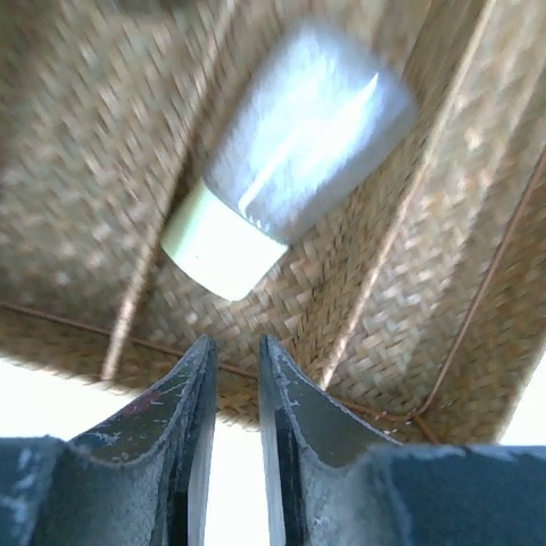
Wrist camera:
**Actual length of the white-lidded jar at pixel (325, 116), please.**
11.1 centimetres

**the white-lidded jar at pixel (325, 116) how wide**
5.3 centimetres

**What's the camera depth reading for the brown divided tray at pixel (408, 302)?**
26.2 centimetres

